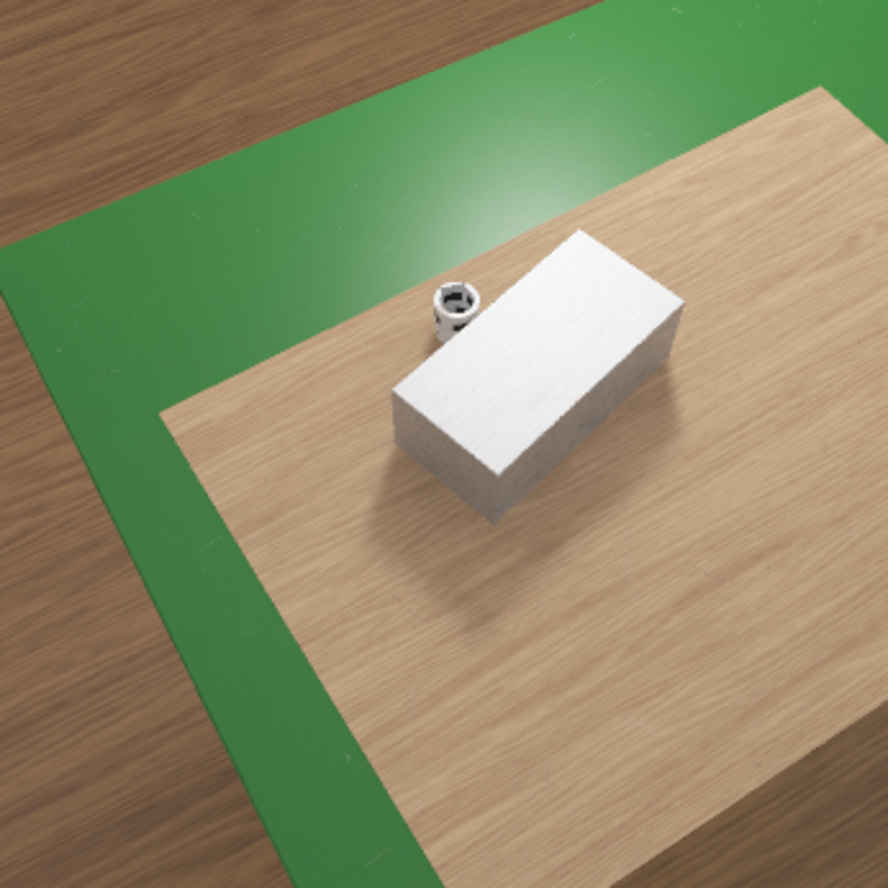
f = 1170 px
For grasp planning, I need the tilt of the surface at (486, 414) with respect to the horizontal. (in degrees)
roughly 0 deg

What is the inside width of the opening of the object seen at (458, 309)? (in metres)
roughly 0.025 metres

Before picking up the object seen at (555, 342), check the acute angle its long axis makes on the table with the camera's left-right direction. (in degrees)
roughly 47 deg

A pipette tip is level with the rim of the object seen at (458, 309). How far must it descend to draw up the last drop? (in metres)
roughly 0.032 metres

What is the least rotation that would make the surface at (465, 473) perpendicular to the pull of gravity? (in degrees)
roughly 90 deg

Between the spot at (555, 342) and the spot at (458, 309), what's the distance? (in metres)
roughly 0.115 metres

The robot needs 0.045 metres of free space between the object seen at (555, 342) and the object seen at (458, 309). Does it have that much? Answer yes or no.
no

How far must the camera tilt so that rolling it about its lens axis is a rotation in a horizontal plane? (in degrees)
roughly 32 deg

